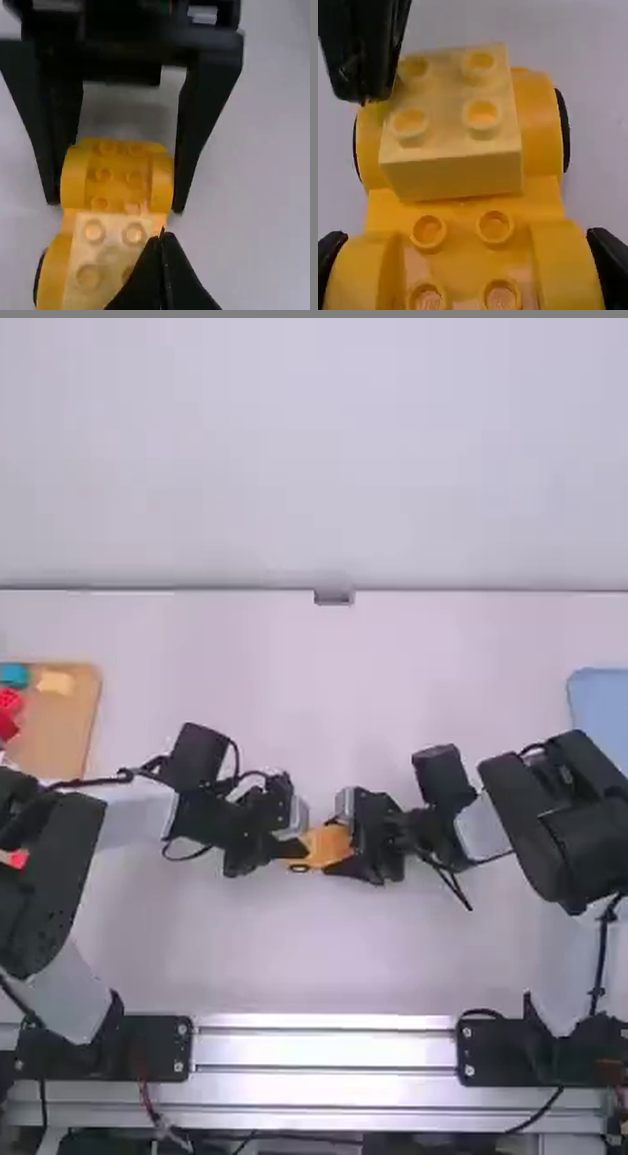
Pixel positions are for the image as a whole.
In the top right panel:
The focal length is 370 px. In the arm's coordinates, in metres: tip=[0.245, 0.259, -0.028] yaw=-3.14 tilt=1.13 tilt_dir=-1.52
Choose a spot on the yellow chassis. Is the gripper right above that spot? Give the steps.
Yellow chassis: pixel (467, 212)
Spot straight below the gripper: (469, 252)
Offset right in the picture ~ 0.000 m
Offset up in the picture ~ 0.008 m
Picture right, in the arm's axes = (cos(yaw), sin(yaw)) = (cos(-3.14), sin(-3.14)) = (-1.000, -0.002)
Picture up, in the arm's axes = (-sin(yaw), cos(yaw)) = (0.002, -1.000)
Move = offset right * picture right + offset up * picture up = 0.000 * (-1.000, -0.002) + 0.008 * (0.002, -1.000) = (0.000, -0.008) m
Goal = tip + move = (0.245, 0.259) + (0.000, -0.008) = (0.245, 0.251) m
Distance to move = sqrt(0.000**2 + (-0.008)**2) = 0.008 m
Lined up (within 0.02 m)? 0.008 < 0.02, so yes
